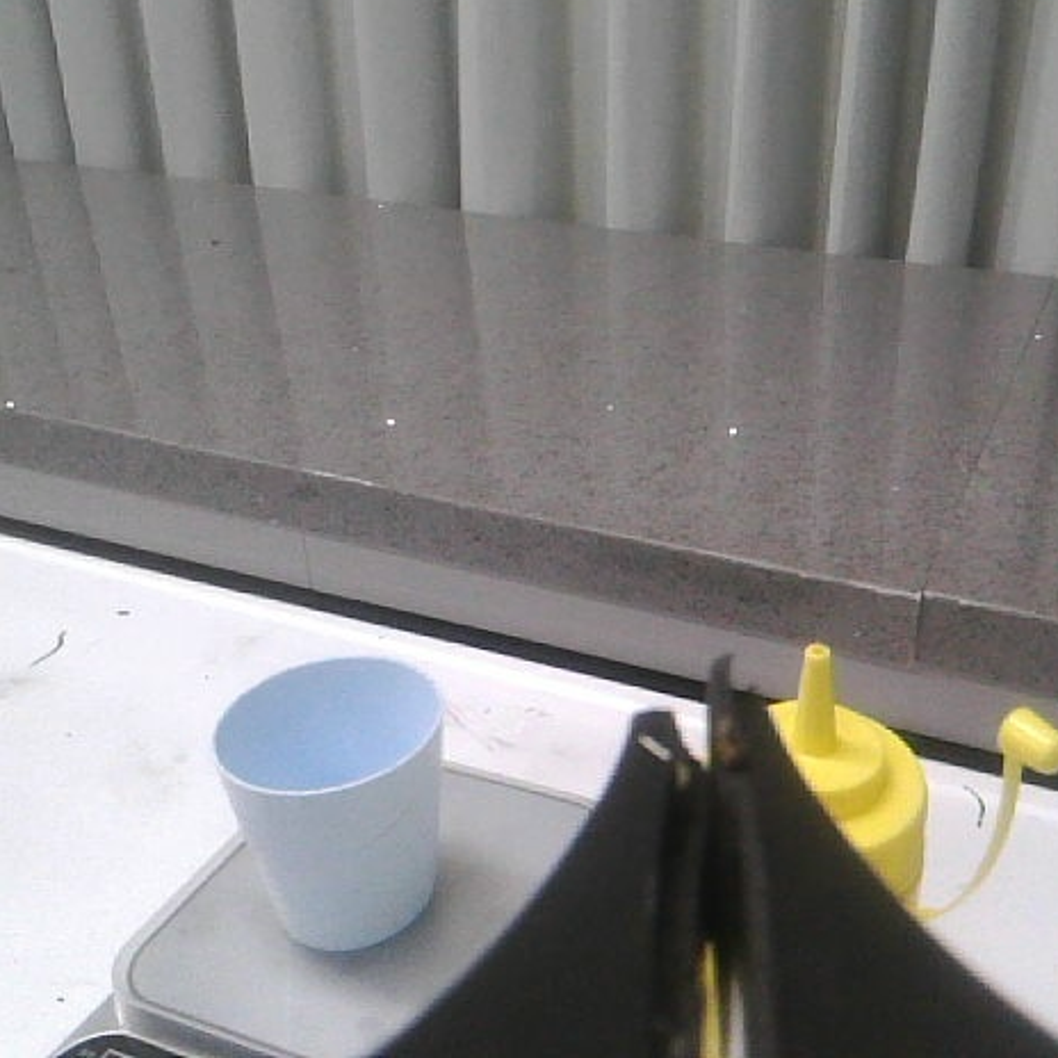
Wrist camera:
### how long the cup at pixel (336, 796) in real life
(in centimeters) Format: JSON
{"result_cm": 10.1}

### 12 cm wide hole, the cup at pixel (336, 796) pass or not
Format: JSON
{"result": true}

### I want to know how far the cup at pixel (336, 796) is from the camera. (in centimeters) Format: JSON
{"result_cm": 35.6}

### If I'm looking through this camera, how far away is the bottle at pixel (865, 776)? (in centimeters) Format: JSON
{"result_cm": 28.6}

